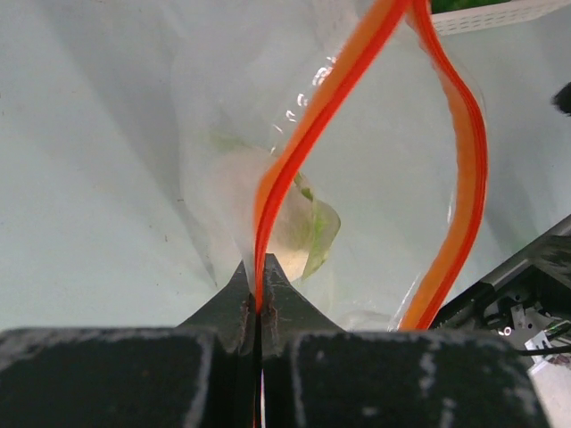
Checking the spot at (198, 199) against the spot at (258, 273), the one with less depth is the spot at (258, 273).
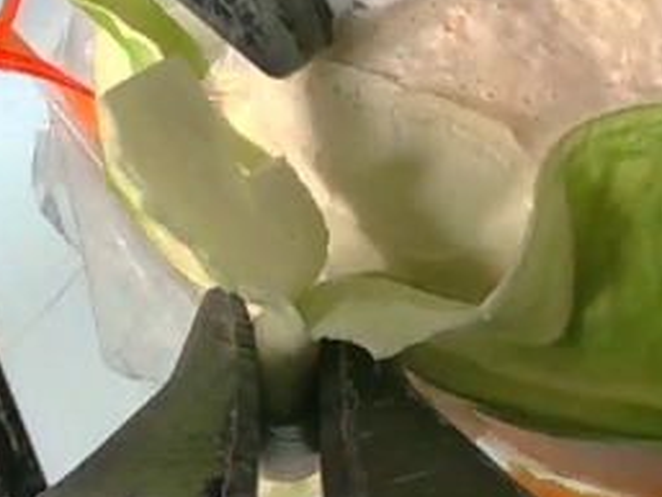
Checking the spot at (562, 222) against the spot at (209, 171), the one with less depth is the spot at (562, 222).
